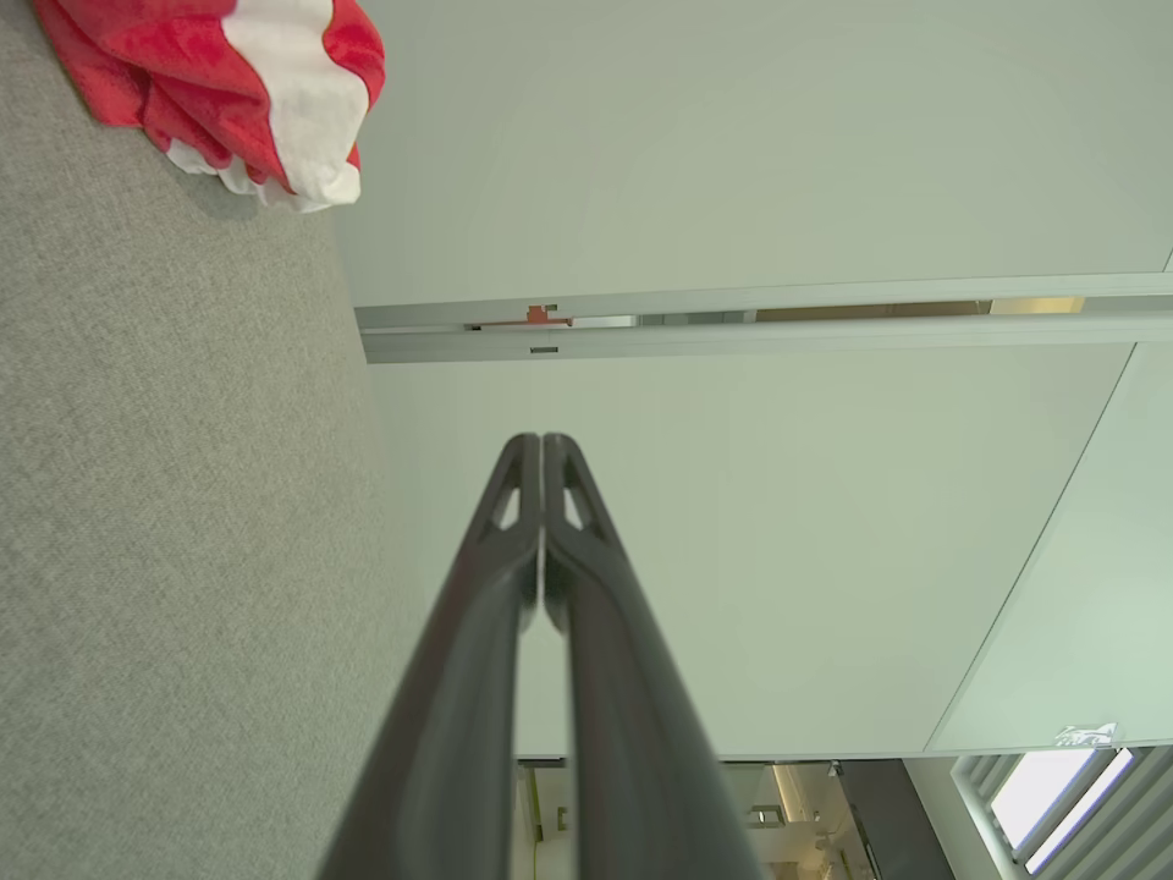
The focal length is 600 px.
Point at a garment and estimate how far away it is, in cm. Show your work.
Position in the image: (247, 77)
Endpoints: (88, 105), (370, 105)
Apparent size = 370 − 88 = 282 px
Physical size ≈ 9.2 cm
Distance = focal length × physical size ÷ apparent size = 600 × 9.2 ÷ 282 = 19.6 cm
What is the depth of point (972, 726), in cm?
114.4
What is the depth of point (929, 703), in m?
1.112
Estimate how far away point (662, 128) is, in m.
0.632
